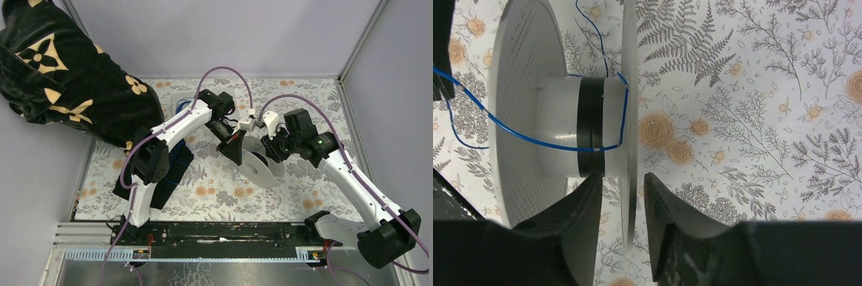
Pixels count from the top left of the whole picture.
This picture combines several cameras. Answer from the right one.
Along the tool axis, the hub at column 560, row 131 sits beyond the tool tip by 3.4 centimetres.
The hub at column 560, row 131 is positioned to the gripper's left.
